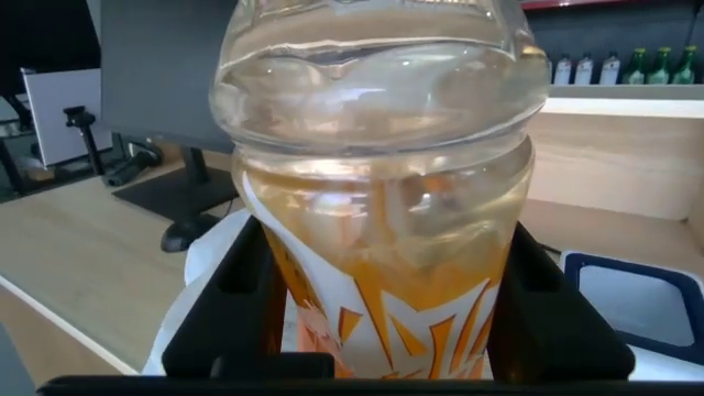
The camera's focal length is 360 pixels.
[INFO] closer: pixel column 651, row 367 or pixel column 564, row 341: pixel column 564, row 341
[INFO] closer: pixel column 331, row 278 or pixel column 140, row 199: pixel column 331, row 278
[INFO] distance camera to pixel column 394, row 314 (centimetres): 8.0
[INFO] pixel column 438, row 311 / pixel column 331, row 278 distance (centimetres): 2.5
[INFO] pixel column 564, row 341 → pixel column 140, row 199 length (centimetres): 72.8
